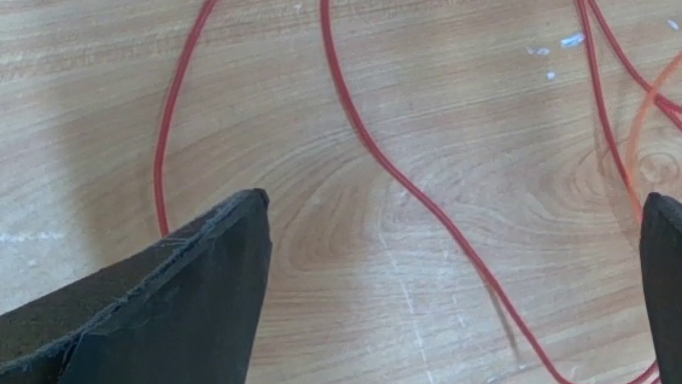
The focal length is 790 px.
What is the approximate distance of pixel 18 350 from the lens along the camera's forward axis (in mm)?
83

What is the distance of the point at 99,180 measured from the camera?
0.205m

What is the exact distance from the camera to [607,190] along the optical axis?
0.782 feet

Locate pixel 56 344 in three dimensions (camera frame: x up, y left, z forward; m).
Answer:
(-0.015, 0.028, 0.084)

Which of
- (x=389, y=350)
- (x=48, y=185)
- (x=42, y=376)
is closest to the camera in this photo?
(x=42, y=376)

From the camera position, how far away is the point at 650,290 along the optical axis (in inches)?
5.34

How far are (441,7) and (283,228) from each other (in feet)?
0.251

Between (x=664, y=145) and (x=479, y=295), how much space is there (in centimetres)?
7.9

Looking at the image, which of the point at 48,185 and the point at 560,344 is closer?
the point at 48,185

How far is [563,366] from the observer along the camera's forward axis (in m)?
0.239

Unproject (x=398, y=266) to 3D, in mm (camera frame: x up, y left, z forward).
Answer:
(-21, -17, 225)

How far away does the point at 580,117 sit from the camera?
0.234 meters

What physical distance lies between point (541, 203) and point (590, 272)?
0.092 feet

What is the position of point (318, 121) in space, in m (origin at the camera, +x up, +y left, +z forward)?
(0.019, 0.006, 0.216)

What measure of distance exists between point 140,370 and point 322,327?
12.8cm

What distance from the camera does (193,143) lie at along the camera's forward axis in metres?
0.210

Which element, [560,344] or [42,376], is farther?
[560,344]

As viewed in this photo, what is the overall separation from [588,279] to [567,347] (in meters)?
0.022

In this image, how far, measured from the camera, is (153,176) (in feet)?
0.682

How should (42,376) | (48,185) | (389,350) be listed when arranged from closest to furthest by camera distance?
(42,376)
(48,185)
(389,350)

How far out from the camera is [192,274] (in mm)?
111

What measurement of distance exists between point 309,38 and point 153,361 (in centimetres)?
13.1
